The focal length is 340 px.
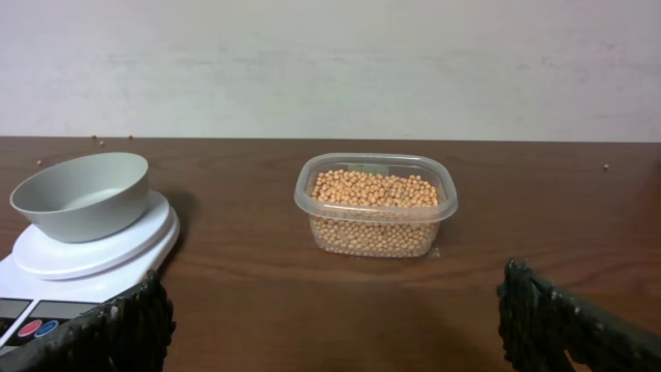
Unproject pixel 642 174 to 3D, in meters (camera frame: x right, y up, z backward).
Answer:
(0.467, 0.015, -0.491)

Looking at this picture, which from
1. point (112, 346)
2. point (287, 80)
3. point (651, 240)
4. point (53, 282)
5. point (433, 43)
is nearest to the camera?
point (112, 346)

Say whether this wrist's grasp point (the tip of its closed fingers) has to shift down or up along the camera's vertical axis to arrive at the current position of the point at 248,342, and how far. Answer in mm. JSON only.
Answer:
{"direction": "down", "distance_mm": 95}

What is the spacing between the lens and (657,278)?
32.0 centimetres

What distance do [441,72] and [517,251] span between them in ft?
1.058

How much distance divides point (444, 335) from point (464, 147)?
1.275ft

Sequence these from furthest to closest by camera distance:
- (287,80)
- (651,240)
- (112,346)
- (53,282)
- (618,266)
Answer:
(287,80)
(651,240)
(618,266)
(53,282)
(112,346)

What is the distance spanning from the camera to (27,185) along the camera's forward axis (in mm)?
337

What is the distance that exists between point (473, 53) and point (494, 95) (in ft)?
0.273

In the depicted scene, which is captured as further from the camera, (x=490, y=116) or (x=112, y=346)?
(x=490, y=116)

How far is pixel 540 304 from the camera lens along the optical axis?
2.95 inches

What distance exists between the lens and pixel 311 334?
0.913 feet

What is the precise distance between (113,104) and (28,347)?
0.680 metres

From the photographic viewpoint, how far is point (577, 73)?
0.538 metres

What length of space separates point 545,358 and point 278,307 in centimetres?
25.9

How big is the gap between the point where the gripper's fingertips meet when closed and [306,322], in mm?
211

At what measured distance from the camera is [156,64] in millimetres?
577

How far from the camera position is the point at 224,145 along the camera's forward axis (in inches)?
24.17

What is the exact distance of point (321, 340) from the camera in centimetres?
27.3

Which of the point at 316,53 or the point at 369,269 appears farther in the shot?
the point at 316,53

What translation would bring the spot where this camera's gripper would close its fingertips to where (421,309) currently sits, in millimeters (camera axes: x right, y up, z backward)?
(84, -77, -202)

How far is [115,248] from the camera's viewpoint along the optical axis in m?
0.318

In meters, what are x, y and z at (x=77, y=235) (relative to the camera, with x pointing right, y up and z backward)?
(-0.232, -0.047, -0.309)

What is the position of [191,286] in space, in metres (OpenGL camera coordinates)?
(-0.132, -0.100, -0.325)

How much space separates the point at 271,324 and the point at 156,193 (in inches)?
8.68

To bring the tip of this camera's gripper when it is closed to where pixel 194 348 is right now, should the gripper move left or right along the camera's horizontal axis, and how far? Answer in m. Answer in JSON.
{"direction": "left", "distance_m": 0.107}
